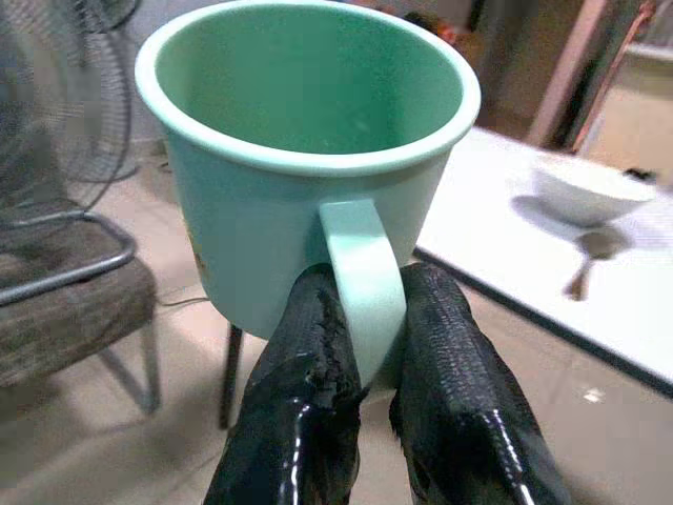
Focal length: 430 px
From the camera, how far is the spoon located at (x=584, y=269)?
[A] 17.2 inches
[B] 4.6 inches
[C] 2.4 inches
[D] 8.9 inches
A
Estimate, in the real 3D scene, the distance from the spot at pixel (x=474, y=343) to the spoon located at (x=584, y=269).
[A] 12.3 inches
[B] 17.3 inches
B
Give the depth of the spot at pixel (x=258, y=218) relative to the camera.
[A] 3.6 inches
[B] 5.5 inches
A
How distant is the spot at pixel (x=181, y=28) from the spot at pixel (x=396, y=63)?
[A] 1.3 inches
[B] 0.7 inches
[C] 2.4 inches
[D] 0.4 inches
C
